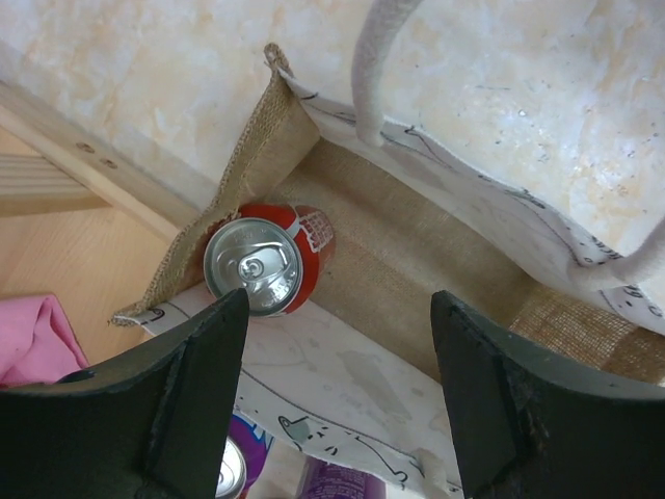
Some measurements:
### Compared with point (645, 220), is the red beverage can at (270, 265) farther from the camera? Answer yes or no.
no

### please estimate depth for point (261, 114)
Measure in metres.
0.165m

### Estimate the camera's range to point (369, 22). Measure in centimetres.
10.6cm

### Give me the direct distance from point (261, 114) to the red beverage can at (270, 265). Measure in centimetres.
7.8cm

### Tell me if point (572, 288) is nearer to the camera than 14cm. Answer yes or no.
no

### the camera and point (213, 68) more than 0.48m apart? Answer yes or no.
no

